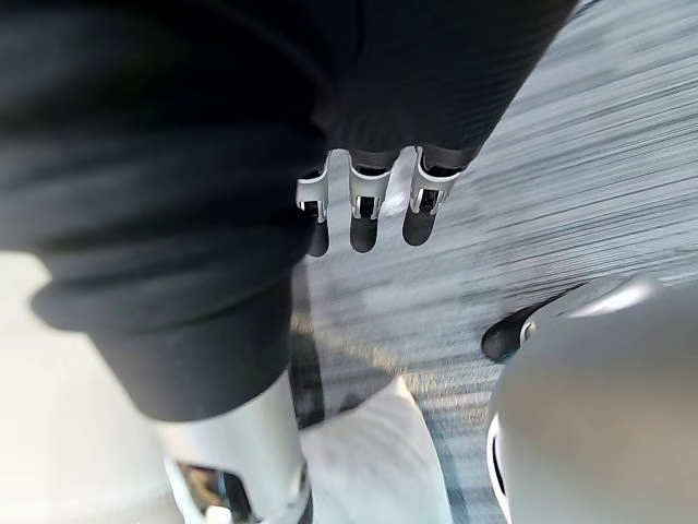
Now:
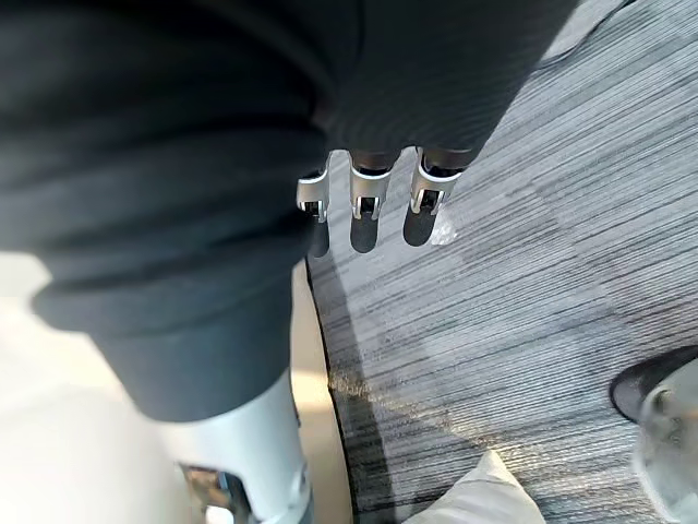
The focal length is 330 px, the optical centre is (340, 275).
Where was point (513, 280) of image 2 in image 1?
[438, 253]
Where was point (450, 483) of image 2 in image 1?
[366, 397]
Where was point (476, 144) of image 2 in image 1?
on the gripper
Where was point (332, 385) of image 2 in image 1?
hidden
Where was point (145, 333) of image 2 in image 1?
on the gripper
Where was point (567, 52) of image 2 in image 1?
hidden
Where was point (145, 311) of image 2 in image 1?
on the gripper
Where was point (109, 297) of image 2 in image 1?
on the gripper
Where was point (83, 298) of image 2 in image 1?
on the gripper
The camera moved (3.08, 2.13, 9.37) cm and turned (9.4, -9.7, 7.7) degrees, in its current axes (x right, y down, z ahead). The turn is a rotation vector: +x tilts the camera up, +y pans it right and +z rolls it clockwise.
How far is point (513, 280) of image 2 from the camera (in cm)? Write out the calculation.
In image 1: (438, 253)
Lens distortion: small
Corrected for the turn = (438, 253) rotated by (-9.4, 9.7, -7.7) degrees = (502, 290)
Disparity in x = 502 - 513 = -11 px
Pixels from centre = 502 - 340 = 162 px
Depth = (focal length * move right - pixels from centre * move ahead) / disparity = (330 * 3.08 - 162 * 9.37) / (-11) = (1016.4 - 1517.94) / (-11) = -501.54 / (-11) = 45.6 cm
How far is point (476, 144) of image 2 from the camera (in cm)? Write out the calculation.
In image 1: it moves with the camera, so can't triangulate
Estimated depth ≈ 9.8 cm
